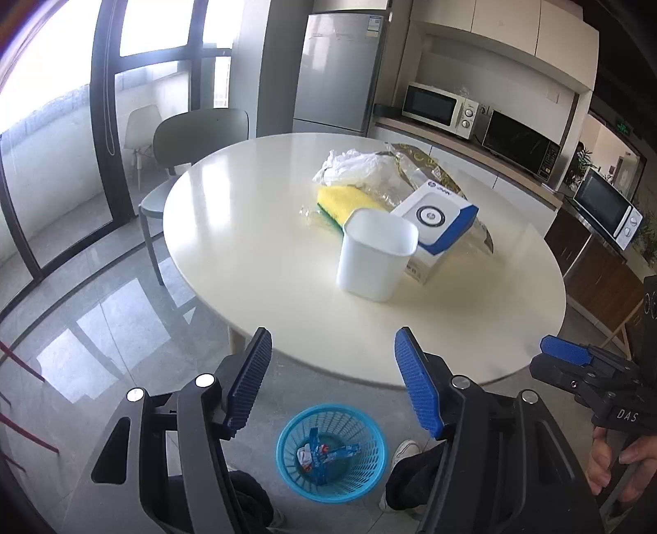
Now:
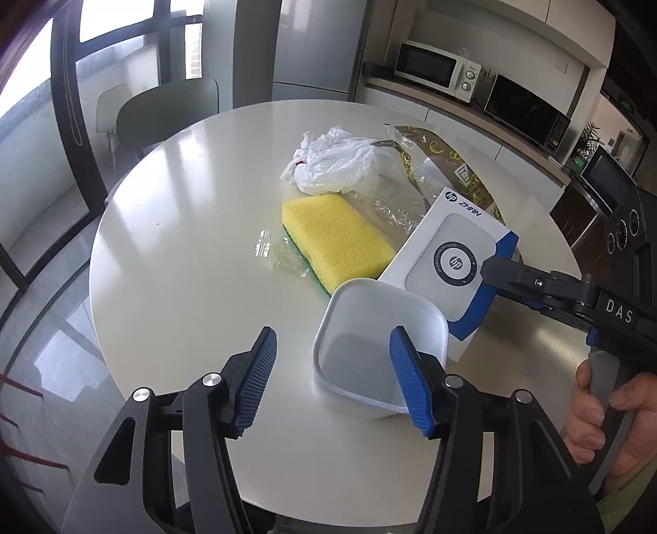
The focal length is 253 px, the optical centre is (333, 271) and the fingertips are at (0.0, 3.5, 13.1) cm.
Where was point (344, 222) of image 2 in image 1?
[359, 198]
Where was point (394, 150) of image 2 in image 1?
[391, 158]
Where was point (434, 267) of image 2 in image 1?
[416, 217]
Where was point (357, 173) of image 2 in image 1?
[366, 170]
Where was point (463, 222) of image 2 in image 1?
[438, 197]
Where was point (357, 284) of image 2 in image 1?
[365, 209]
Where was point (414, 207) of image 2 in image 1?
[405, 193]
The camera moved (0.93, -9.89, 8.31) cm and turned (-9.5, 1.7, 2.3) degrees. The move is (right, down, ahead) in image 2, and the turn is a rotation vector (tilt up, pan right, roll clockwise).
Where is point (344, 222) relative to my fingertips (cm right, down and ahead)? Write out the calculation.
Same point in image 1: (359, 198)
Lens distortion: small
With the camera's turn undone = (359, 198) rotated by (9.5, -1.7, -2.3) degrees = (349, 149)
Parallax in y = 149 - 222 = -73 px
Pixels from centre = 149 - 271 = -122 px
Depth = (focal length × move down - pixels from centre × move ahead) / parallax = (253 × (-9.89) - (-122) × 8.31) / (-73) = (-2502.17 - (-1013.82)) / (-73) = -1488.35 / (-73) = 20.4 cm
Right of the camera = (x - centre x) × depth / focal length = (344 - 333) × 20.4 / 253 = 0.9 cm
Down from the camera = (y - centre y) × depth / focal length = (222 - 271) × 20.4 / 253 = -4.0 cm
Offset = (right, down, depth) - fingertips = (0.9, -4.0, 20.4) - (0.0, 3.5, 13.1) = (0.9, -7.5, 7.3) cm
Is that point where the fingertips would close? no
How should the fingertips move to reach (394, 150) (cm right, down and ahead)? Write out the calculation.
Same point in image 1: (391, 158)
Lens distortion: too large to triangulate
Depth ≈ 19.2 cm
Right of the camera ≈ 5.2 cm
Down from the camera ≈ -10.2 cm
Offset = (right, down, depth) - fingertips = (5.2, -10.2, 19.2) - (0.0, 3.5, 13.1) = (5.2, -13.7, 6.1) cm
Is that point where the fingertips would close? no
